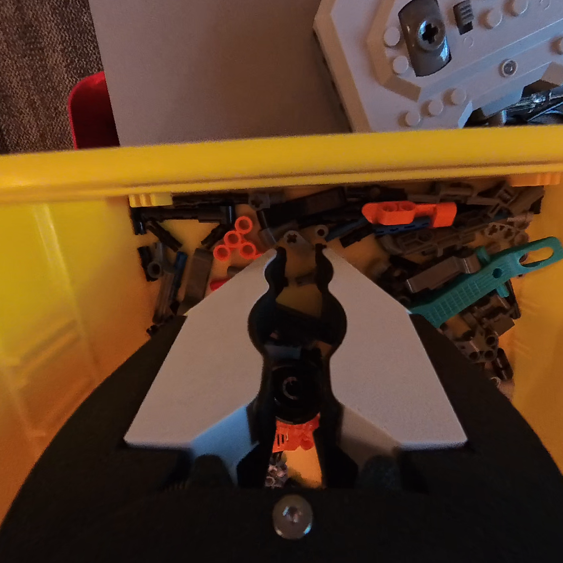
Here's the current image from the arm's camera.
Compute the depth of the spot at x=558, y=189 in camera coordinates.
That's 138 mm.

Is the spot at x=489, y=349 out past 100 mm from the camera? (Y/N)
Y

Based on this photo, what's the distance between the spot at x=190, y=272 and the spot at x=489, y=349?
The distance is about 154 mm.

